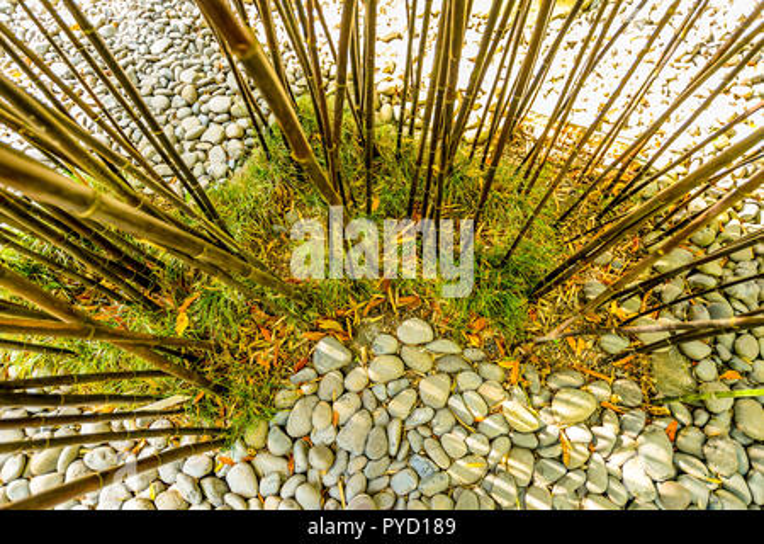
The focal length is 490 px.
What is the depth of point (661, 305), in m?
0.864
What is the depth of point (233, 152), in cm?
108.8
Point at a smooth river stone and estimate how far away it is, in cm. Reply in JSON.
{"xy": [574, 405], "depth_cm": 82.3}
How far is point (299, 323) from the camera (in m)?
0.886
